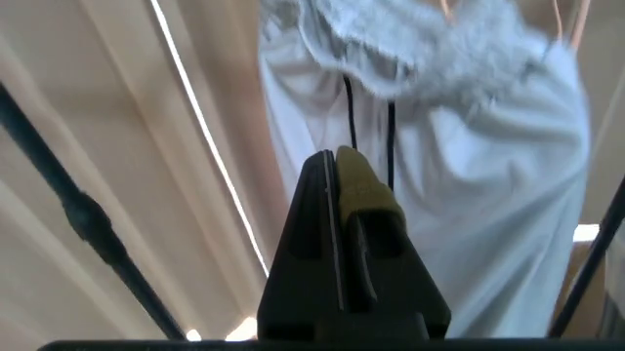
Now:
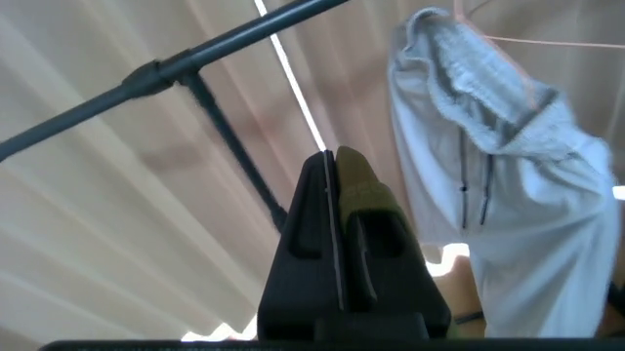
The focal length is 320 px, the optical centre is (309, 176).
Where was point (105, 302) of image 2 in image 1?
out of view
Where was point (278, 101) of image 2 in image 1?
[162, 76]
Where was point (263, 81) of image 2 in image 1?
[142, 45]
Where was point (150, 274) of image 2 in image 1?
out of view
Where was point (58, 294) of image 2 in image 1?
out of view
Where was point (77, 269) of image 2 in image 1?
out of view
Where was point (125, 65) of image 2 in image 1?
out of view
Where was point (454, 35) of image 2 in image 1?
out of view
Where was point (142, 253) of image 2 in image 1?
out of view
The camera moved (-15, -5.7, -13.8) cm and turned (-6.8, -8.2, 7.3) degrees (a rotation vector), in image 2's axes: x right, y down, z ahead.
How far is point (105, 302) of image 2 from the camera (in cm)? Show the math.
Same point in image 1: out of view, so can't triangulate
Estimated depth ≈ 109.1 cm
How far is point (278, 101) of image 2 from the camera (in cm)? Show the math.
Same point in image 1: (162, 76)
Lens distortion: small
Without the rotation = (162, 76) rotated by (6.8, 8.2, -7.3) degrees = (196, 56)
Parallax in x = 196 - 278 = -82 px
Pixels from centre = 196 - 309 = -113 px
Depth = (focal length * move right - pixels from centre * move ahead) / parallax = (320 * (-15) - (-113) * (-13.8)) / (-82) = (-4800 - 1559.4) / (-82) = -6359.4 / (-82) = 77.6 cm
